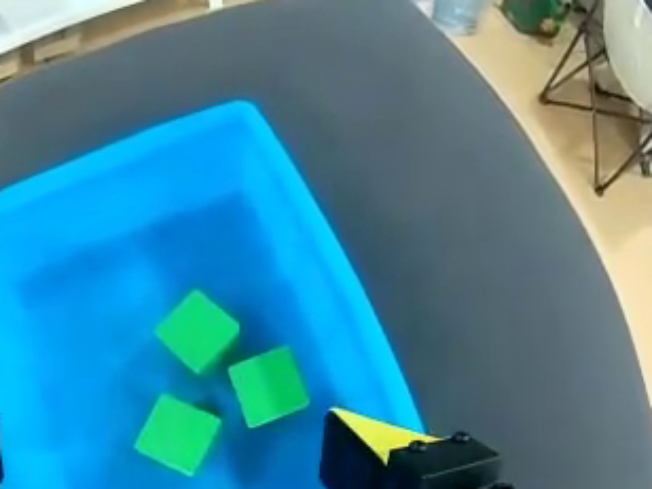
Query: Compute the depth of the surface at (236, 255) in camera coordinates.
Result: 9.7 in
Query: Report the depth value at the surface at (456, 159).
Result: 11.9 in
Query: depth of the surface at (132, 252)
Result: 9.3 in
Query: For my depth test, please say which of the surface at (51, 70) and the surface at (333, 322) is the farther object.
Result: the surface at (51, 70)
